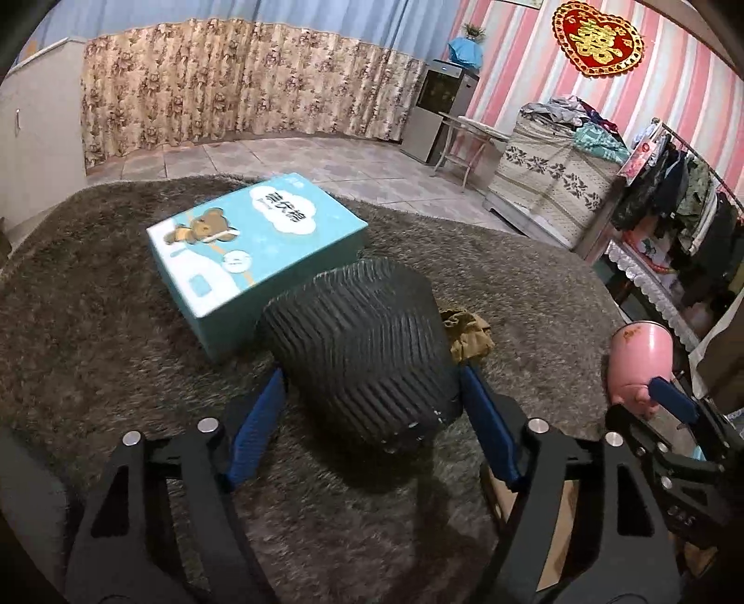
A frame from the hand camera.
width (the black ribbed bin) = 6.1 cm.
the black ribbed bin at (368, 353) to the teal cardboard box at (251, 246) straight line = 7.5 cm.
